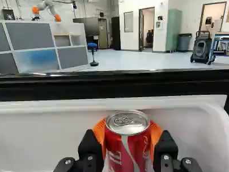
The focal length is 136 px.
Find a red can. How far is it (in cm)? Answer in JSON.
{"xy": [129, 155], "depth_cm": 14.3}
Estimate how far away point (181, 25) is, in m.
6.777
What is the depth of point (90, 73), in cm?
17.3
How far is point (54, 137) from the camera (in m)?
0.201
